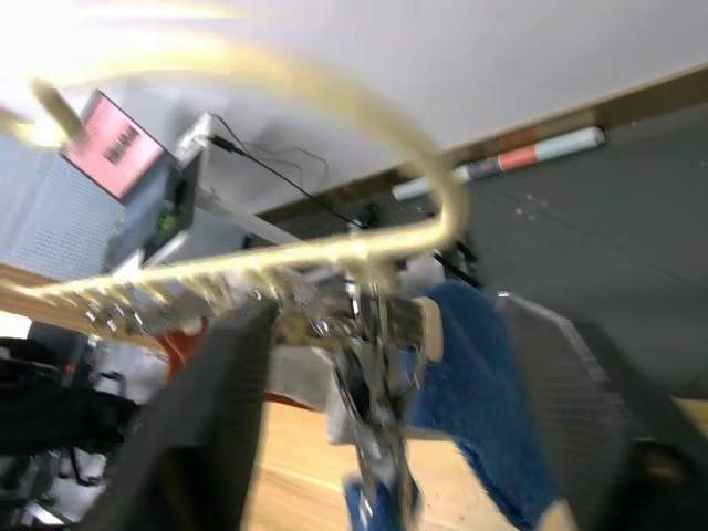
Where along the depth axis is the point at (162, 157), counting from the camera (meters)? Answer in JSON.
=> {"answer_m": 1.234}
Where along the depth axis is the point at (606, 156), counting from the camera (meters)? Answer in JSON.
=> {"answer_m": 1.026}
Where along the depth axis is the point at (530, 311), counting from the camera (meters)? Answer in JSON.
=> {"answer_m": 0.096}
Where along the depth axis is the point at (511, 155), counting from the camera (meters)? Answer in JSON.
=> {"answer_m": 1.185}
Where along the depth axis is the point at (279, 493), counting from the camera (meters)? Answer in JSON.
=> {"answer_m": 0.477}
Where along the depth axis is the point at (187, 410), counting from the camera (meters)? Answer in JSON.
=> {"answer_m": 0.072}
